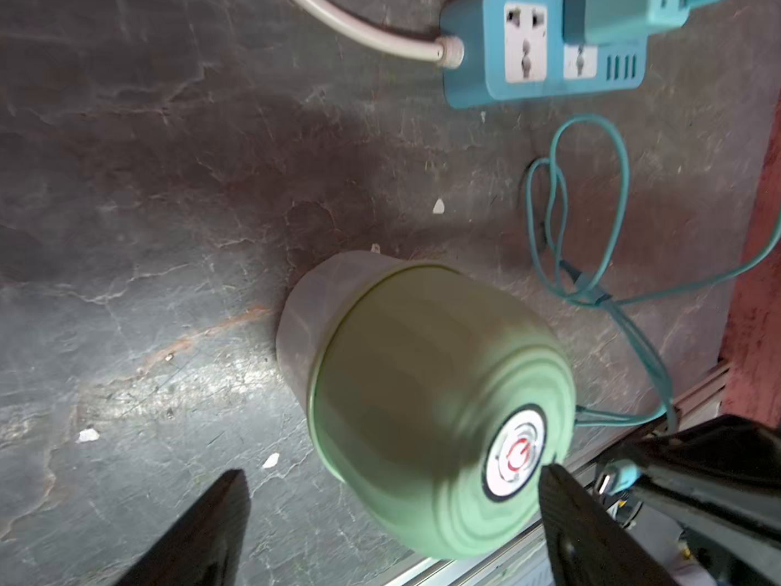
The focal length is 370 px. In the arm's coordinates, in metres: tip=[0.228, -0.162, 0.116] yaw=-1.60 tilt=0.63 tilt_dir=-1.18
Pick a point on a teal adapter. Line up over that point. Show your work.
Teal adapter: at (625, 8)
Spot straight below the gripper: (369, 457)
Gap right in the image ≈ 0.160 m
Gap up in the image ≈ 0.148 m
Image right, in the arm's axes = (cos(yaw), sin(yaw)) = (cos(-1.60), sin(-1.60)) = (-0.029, -1.000)
Image up, in the arm's axes = (-sin(yaw), cos(yaw)) = (1.000, -0.029)
Move = gap right × image right + gap up × image up = 0.160 × (-0.029, -1.000) + 0.148 × (1.000, -0.029) = (0.143, -0.164) m
Goal = tip + move = (0.228, -0.162) + (0.143, -0.164) = (0.371, -0.326) m
Distance to move = √(0.143² + (-0.164)²) = 0.218 m
Lined up before the move (within 0.02 m)? 0.218 ≥ 0.02, so no
